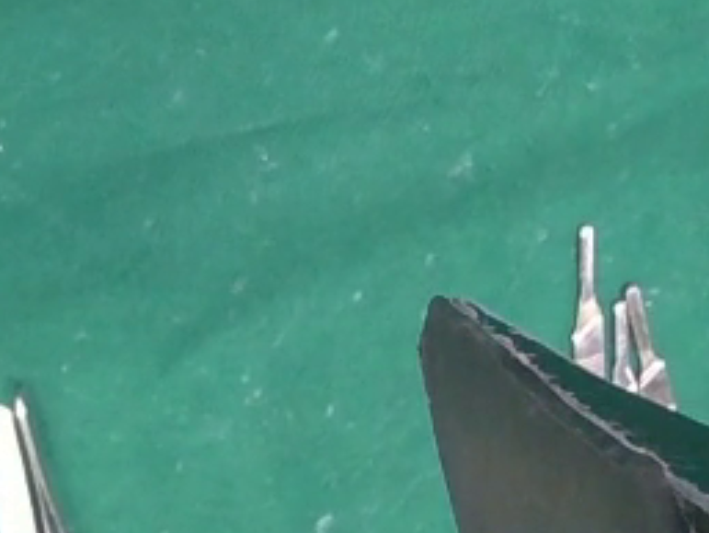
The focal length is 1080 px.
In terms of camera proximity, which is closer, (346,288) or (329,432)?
(346,288)

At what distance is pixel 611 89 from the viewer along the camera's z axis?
0.283 m

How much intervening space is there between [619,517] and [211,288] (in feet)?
0.618

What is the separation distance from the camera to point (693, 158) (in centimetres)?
30.3

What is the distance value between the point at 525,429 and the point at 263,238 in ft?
0.533

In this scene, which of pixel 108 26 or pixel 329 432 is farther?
pixel 329 432

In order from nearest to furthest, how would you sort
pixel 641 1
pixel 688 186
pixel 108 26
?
1. pixel 108 26
2. pixel 641 1
3. pixel 688 186

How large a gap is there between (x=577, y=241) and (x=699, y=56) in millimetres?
57

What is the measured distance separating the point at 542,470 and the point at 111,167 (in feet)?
0.534

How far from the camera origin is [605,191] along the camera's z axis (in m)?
0.299

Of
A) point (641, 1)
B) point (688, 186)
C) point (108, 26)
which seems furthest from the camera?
point (688, 186)

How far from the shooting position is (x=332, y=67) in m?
0.256

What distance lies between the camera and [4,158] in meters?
0.240

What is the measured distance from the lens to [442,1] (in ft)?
0.843

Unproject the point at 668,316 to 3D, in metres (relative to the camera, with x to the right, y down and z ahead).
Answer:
(0.087, 0.013, 0.326)

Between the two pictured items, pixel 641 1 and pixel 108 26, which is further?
pixel 641 1

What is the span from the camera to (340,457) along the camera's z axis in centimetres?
31.3

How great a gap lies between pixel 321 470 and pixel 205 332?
59 mm

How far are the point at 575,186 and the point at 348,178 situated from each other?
6.3cm

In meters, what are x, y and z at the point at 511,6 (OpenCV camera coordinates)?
(0.037, -0.063, 0.264)

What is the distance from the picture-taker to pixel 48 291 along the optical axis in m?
0.259

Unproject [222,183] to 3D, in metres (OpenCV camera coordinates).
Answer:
(-0.032, -0.020, 0.260)

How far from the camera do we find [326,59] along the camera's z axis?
25.4 centimetres
